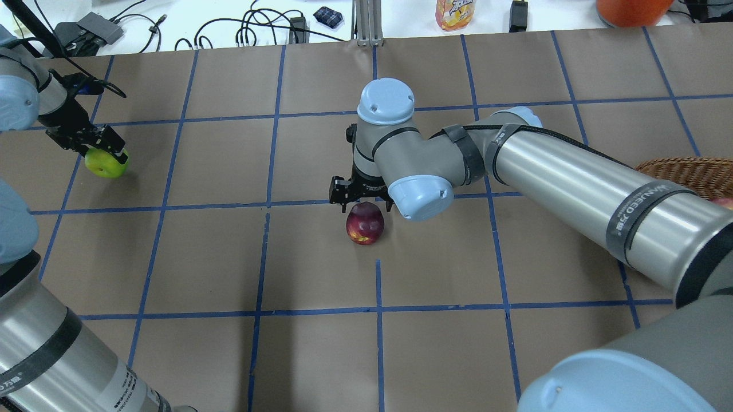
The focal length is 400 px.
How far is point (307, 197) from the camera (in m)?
0.899
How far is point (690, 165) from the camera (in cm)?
80.8
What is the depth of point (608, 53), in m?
1.019
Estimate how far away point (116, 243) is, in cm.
87.4
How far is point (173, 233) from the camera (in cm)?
87.5
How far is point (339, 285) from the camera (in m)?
0.806
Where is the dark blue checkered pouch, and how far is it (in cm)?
(331, 18), 121.0 cm
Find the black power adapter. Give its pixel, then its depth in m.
(303, 36), 1.166 m
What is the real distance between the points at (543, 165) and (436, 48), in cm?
72.2
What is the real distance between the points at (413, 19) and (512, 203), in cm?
68.2
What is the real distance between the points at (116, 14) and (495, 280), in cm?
140.7
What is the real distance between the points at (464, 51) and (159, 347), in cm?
98.0
